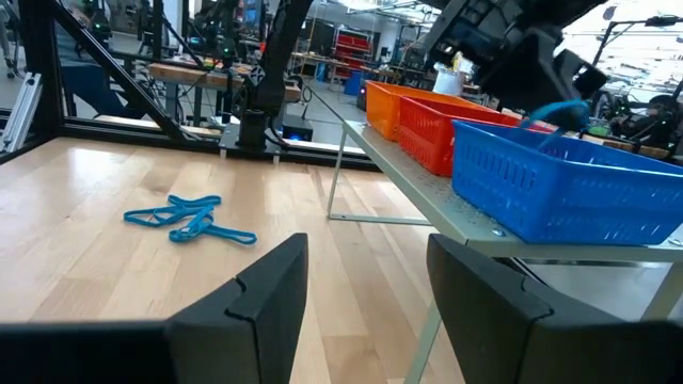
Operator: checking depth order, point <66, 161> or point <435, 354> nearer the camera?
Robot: Point <435, 354>.
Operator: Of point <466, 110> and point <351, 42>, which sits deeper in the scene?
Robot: That's point <351, 42>.
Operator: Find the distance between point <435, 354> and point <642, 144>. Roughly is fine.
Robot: Straight line: 3749 millimeters.
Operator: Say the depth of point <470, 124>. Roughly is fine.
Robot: Point <470, 124> sits about 284 millimeters away.
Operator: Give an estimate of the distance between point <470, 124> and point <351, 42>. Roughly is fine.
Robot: Roughly 4591 millimeters.
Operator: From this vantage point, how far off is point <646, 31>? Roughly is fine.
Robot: Depth: 3238 millimeters.
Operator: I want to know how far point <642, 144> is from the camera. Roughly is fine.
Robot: It's 3011 millimeters away.
